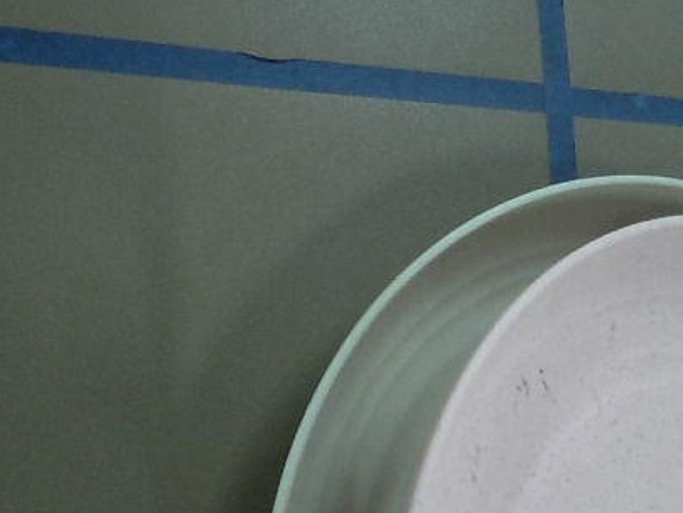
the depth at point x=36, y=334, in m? 0.19
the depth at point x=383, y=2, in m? 0.24
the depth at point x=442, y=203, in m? 0.23
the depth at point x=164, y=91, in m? 0.22
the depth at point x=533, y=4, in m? 0.26
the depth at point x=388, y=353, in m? 0.20
